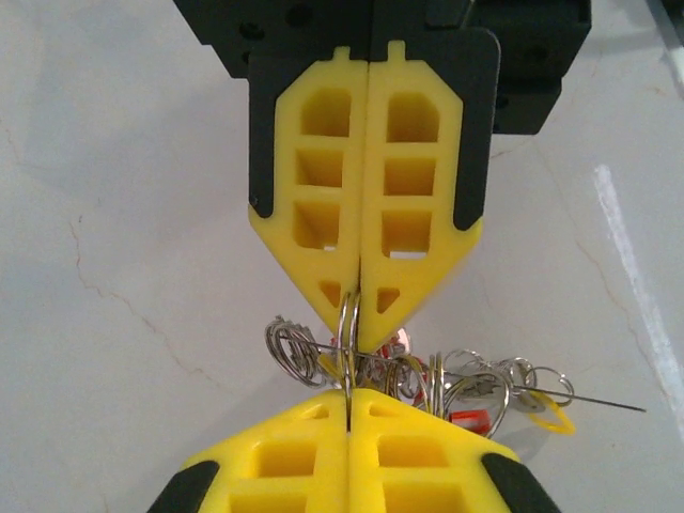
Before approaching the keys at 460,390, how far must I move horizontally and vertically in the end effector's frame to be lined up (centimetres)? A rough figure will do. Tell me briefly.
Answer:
Shift 6cm to the right and 10cm down.
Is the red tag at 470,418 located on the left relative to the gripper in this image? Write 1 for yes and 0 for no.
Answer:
0
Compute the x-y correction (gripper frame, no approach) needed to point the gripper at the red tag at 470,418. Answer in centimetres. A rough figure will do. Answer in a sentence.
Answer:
It's 7cm to the right and 11cm down in the gripper's frame.
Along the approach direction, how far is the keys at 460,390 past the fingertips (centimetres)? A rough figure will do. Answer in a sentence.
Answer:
Measured along the approach axis, the fingertips are short of the keys at 460,390 by 11cm.
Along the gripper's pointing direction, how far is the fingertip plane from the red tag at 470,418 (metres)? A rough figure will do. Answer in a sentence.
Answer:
To be level with the red tag at 470,418, the gripper must still advance 0.10m.
